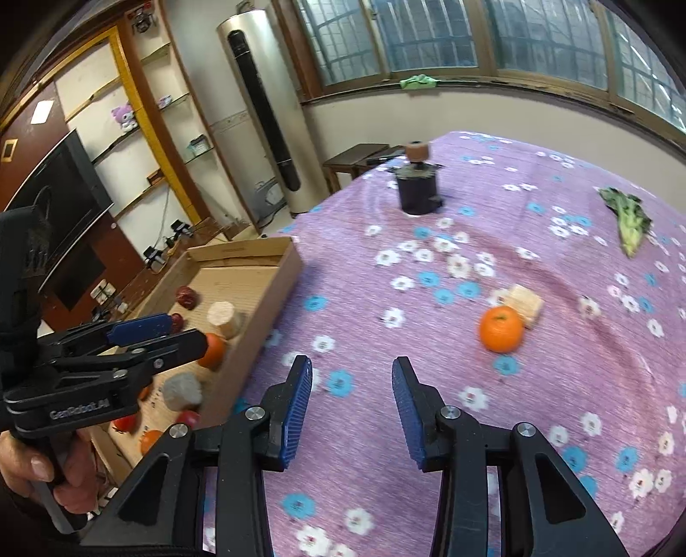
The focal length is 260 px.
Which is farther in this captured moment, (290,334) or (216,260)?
(216,260)

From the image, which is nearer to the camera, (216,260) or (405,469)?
(405,469)

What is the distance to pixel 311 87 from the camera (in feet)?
4.92

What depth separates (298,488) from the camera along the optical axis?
5.76 inches

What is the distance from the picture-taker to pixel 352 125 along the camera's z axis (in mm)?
1520

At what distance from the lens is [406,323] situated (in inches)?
8.76

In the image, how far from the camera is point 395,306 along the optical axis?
23.8 centimetres

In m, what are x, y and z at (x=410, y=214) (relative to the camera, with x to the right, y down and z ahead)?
(0.080, -0.107, 0.332)

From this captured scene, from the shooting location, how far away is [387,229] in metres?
0.32

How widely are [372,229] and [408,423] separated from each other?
263 mm

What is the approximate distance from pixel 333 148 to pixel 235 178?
31.39 inches

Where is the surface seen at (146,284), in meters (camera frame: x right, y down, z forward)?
(-1.363, -0.074, 1.387)

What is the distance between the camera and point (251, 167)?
6.066 ft

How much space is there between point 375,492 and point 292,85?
206.5 cm

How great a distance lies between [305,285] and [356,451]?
7.20 inches

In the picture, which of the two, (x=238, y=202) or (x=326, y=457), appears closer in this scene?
(x=326, y=457)

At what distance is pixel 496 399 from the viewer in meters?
0.16

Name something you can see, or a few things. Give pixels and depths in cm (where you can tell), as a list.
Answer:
- bench (355, 155): 141.7 cm
- dark canister (418, 193): 30.8 cm
- pale block (525, 302): 17.4 cm
- orange (500, 329): 16.7 cm
- green leafy vegetable (628, 218)
